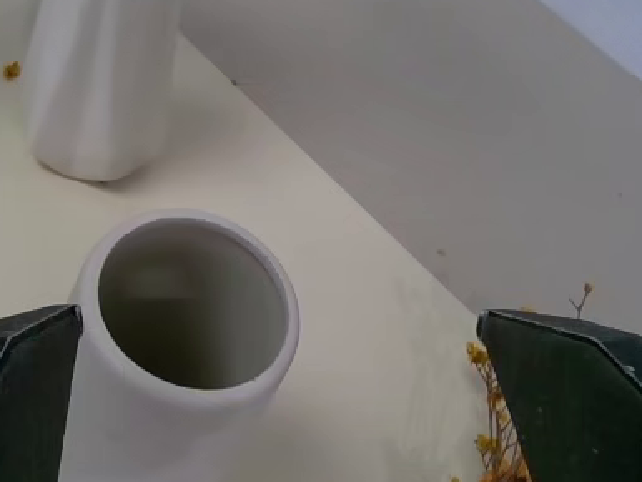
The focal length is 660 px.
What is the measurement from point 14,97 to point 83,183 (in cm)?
6.8

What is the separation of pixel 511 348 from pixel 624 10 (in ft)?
2.107

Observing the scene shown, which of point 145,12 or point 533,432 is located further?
point 145,12

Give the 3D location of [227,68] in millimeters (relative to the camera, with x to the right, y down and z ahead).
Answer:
(-63, -115, 438)

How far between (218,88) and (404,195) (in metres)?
0.138

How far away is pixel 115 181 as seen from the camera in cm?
34.1

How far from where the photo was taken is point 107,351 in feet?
0.458

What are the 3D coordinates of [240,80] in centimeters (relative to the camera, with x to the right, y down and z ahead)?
(-5.4, -10.6, 43.6)

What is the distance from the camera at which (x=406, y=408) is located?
1.116 ft

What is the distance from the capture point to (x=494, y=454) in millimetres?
341

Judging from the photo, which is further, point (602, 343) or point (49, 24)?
point (49, 24)

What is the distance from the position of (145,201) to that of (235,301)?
175 millimetres

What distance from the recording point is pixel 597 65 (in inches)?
26.16

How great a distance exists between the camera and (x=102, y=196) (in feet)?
1.092

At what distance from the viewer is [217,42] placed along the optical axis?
1.477 ft

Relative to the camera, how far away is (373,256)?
1.290 ft

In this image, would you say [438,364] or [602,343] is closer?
[602,343]

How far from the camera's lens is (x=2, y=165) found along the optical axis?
1.041ft

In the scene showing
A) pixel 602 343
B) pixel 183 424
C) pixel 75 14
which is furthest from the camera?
pixel 75 14

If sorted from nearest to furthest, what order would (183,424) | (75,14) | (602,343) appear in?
(602,343) < (183,424) < (75,14)

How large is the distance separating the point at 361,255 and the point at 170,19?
17.2 cm

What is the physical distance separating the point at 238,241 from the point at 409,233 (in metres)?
0.251

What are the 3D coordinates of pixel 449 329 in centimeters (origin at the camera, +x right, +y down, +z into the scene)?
(7.2, 5.0, 38.5)
